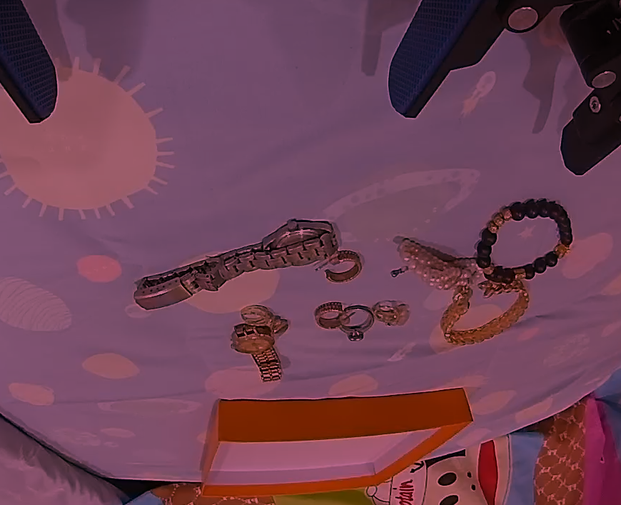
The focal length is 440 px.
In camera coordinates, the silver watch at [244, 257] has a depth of 186 mm.
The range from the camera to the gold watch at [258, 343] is 237 mm.
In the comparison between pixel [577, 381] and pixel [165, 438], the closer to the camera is pixel [165, 438].
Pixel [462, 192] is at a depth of 185 mm.
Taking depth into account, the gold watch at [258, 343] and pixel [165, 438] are 186 mm apart.
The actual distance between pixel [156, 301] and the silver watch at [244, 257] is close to 45 mm.
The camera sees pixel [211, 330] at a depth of 229 mm.
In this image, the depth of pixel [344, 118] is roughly 149 mm.
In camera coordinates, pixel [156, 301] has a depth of 188 mm.
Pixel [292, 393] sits 301 mm from the camera.
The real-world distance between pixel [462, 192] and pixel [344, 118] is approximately 69 mm.
